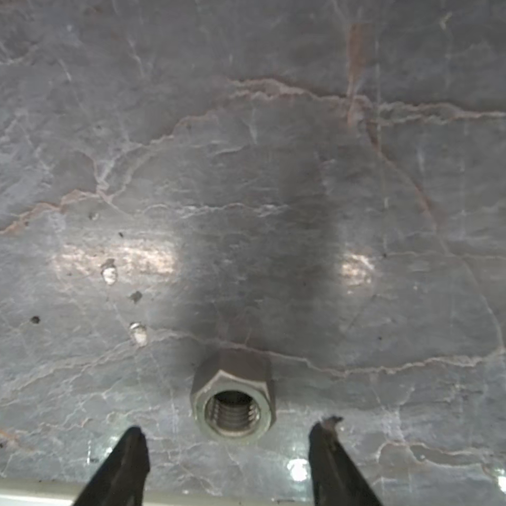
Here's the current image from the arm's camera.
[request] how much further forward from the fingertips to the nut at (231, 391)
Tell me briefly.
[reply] 1.9 cm or so.
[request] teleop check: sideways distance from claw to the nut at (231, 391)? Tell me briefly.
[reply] 0.3 cm to the right, roughly.
